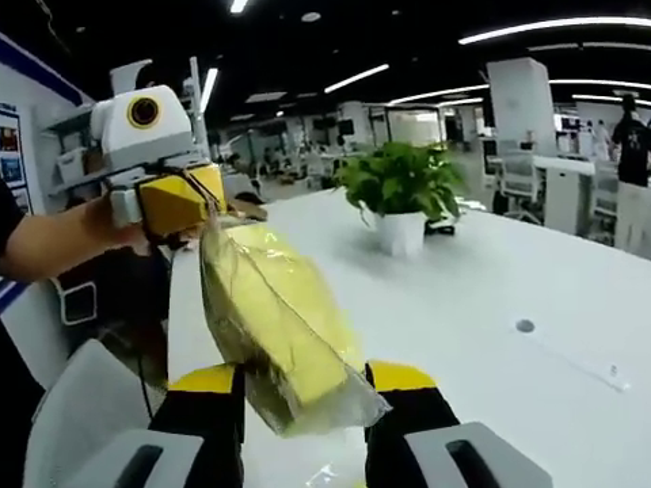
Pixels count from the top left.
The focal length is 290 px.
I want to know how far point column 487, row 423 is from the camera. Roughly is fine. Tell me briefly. Close to 27 cm.
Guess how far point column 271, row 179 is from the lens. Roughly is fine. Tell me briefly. 559 cm.
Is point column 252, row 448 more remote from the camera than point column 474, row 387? nope
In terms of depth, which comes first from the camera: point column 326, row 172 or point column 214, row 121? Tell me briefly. Point column 214, row 121, I think.
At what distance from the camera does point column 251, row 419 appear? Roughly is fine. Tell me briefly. 34 cm, roughly.
